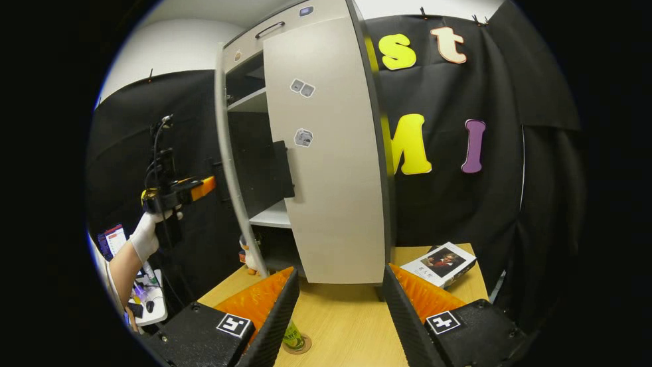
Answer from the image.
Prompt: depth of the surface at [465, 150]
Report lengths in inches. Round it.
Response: About 30 inches from the camera.

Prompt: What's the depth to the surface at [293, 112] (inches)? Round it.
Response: Close to 18 inches.

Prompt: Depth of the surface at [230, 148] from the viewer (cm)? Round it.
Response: Maybe 64 centimetres.

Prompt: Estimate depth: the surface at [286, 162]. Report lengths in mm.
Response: Roughly 469 millimetres.

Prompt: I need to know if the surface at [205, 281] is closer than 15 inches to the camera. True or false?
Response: false

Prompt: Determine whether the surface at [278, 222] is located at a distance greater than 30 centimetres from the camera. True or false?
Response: true

